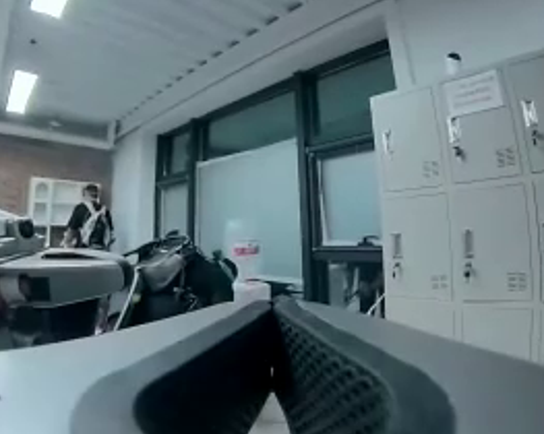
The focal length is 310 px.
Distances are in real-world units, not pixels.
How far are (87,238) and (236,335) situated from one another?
11.545ft

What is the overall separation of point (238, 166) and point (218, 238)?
820 millimetres

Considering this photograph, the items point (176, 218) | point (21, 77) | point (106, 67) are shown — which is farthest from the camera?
point (176, 218)

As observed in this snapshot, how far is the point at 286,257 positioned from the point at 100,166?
3.40 m

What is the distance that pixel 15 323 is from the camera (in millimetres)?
219

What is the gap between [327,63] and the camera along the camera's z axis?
2302 millimetres

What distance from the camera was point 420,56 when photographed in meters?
1.52

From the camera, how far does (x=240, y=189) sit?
3103mm

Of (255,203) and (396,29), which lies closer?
(396,29)

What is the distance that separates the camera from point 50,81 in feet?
9.48

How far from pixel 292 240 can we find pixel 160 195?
7.806ft

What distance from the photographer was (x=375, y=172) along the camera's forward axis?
6.918 ft

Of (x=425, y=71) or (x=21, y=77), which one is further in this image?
(x=21, y=77)

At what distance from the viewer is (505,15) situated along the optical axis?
1162 mm

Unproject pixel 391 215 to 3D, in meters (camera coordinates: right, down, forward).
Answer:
(0.499, 0.007, 1.267)

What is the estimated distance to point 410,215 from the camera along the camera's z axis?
3.968 ft

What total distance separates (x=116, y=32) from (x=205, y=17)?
81.3 cm

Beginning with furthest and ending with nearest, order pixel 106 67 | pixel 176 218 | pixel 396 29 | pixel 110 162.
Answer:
pixel 110 162 → pixel 176 218 → pixel 106 67 → pixel 396 29

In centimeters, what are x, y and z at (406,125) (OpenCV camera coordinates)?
(56.5, -36.8, 119.7)

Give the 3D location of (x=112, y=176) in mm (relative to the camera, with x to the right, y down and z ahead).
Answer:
(-2486, -556, 4547)

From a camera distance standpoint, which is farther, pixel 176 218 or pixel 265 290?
pixel 176 218

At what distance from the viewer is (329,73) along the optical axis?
236.6cm

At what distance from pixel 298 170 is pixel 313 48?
963 mm
